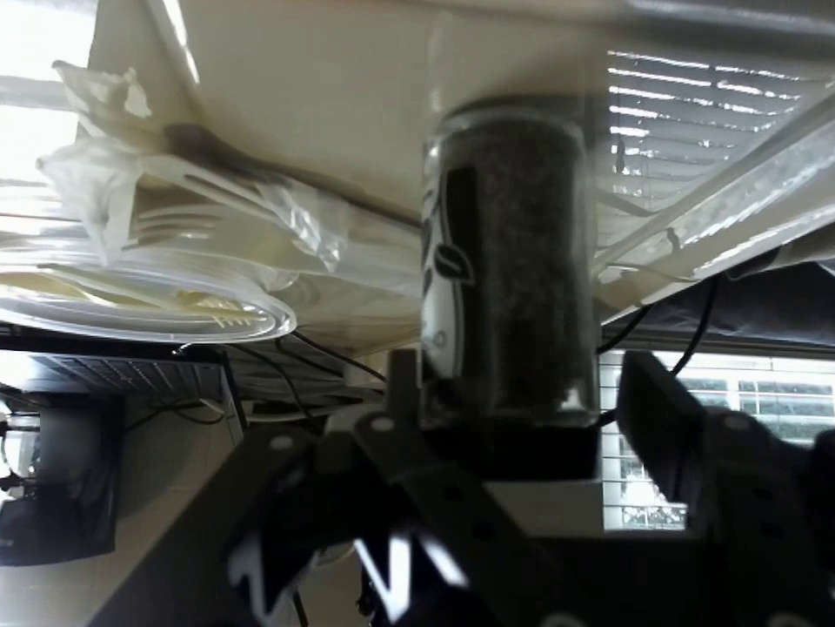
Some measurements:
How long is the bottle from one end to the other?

3.0 inches.

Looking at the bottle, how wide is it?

1.6 inches.

